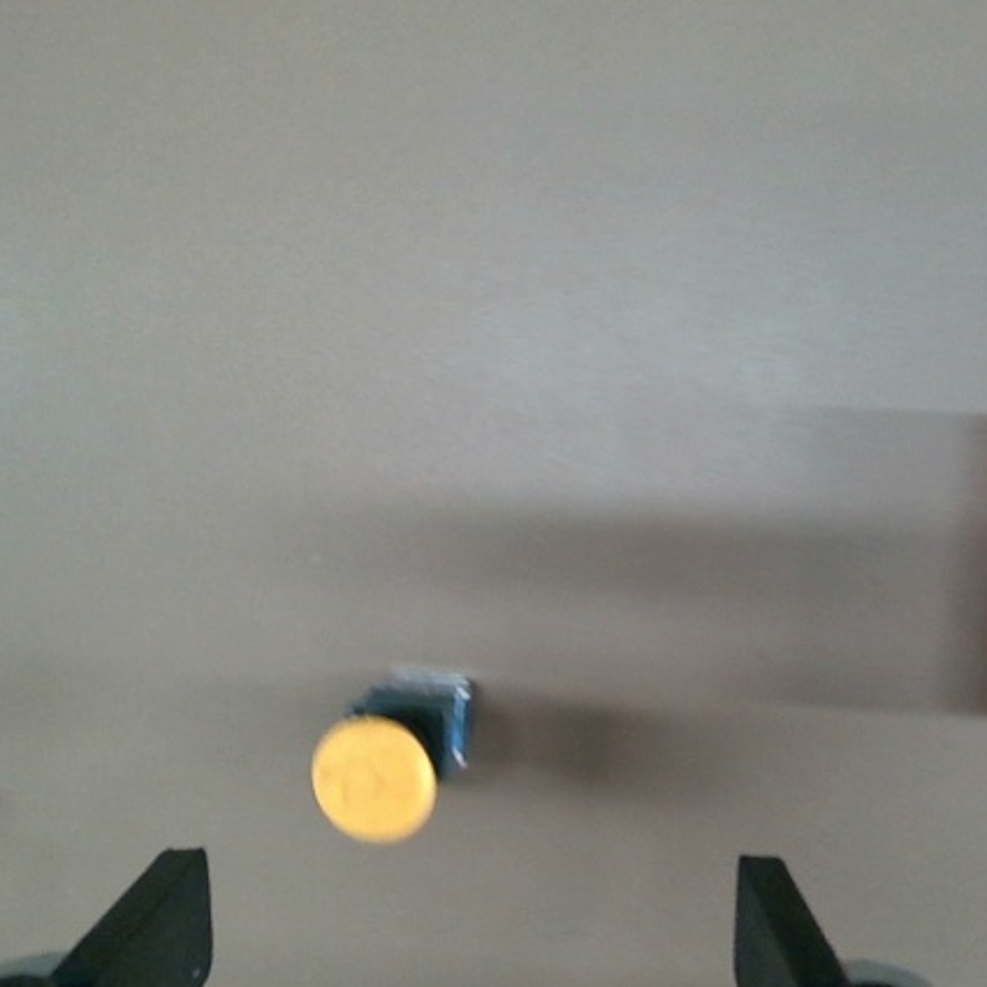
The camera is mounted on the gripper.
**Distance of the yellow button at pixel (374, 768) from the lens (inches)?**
Its depth is about 10.8 in.

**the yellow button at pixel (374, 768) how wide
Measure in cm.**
I'd say 3.8 cm.

